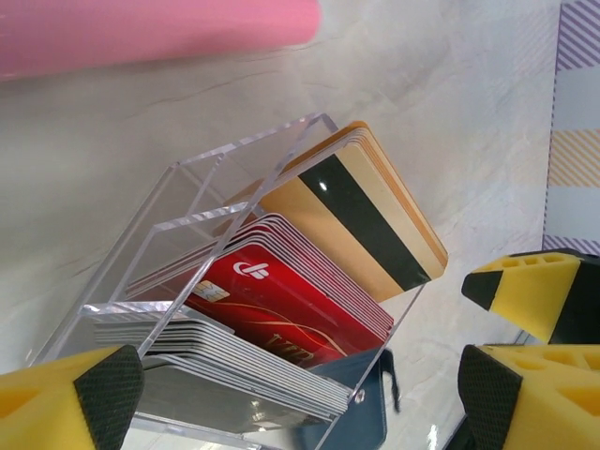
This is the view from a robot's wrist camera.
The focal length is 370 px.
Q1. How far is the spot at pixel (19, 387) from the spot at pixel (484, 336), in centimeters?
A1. Roughly 47.2 cm.

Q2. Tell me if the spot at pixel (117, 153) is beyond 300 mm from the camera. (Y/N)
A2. N.

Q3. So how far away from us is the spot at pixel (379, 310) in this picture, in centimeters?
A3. Roughly 14.9 cm.

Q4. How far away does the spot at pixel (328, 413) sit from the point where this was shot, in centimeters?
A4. Roughly 14.2 cm.

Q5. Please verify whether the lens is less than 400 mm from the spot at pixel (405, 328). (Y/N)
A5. Y.

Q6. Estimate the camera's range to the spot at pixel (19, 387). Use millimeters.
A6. Roughly 69 mm.

